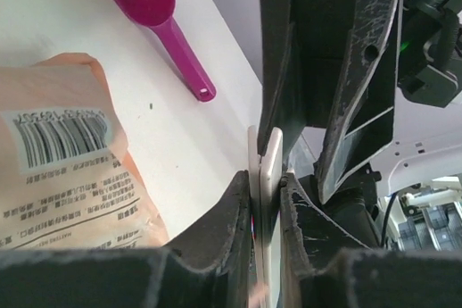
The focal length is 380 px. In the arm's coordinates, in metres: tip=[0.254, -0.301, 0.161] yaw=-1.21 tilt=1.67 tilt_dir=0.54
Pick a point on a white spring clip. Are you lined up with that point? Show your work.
White spring clip: at (268, 212)
Spot straight below the gripper: (4, 284)
Gap right in the image ≈ 0.005 m
Gap up in the image ≈ -0.012 m, after correcting for the viewing angle (in raw pixels, the point is above the landing spot)
Image right, in the arm's axes = (cos(yaw), sin(yaw)) = (cos(-1.21), sin(-1.21)) = (0.353, -0.936)
Image up, in the arm's axes = (-sin(yaw), cos(yaw)) = (0.936, 0.353)
Move = gap right × image right + gap up × image up = 0.005 × (0.353, -0.936) + (-0.012) × (0.936, 0.353) = (-0.009, -0.009) m
Target = tip + move = (0.254, -0.301) + (-0.009, -0.009) = (0.245, -0.310) m
Length of the move = √((-0.009)² + (-0.009)²) = 0.013 m
Lined up (within 0.02 m)? 0.013 < 0.02, so yes
